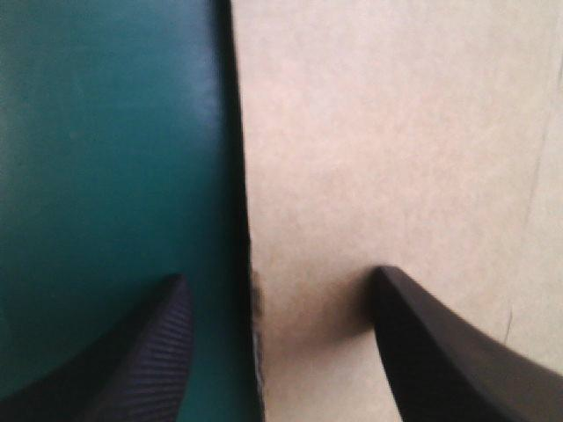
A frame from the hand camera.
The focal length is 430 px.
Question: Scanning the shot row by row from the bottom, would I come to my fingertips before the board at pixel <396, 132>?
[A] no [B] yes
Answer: B

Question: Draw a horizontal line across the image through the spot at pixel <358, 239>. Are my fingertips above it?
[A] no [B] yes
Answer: A

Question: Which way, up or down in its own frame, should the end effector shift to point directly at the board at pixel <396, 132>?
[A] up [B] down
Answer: A

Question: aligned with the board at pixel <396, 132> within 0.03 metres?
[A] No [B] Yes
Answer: A

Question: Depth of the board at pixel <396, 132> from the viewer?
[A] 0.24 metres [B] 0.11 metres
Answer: B

